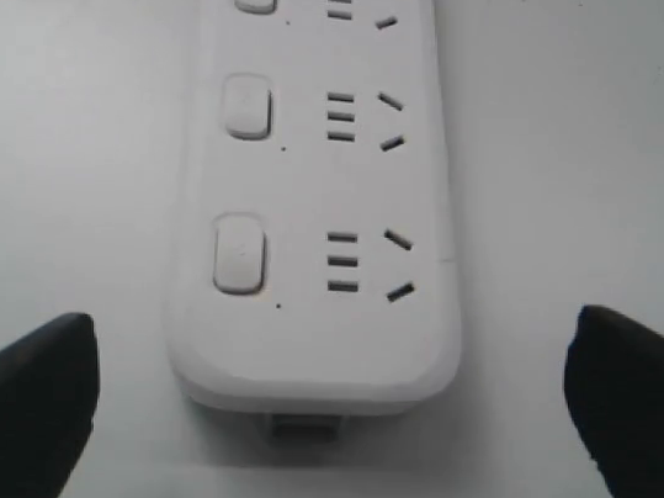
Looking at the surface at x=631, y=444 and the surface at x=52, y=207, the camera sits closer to the surface at x=631, y=444.
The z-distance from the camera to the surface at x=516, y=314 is seven inches.
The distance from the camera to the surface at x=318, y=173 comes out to six inches.
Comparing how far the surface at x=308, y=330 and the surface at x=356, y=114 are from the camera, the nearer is the surface at x=308, y=330.
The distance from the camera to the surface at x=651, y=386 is four inches.
